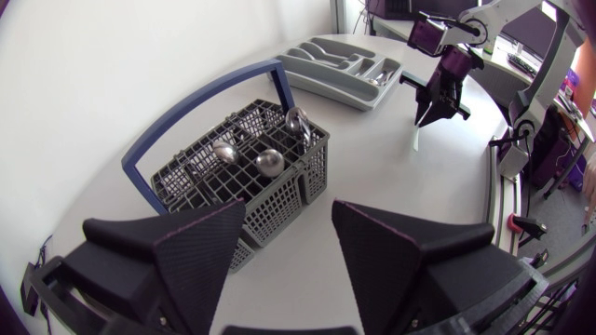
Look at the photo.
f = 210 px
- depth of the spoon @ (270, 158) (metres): 0.204
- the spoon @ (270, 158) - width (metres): 0.027
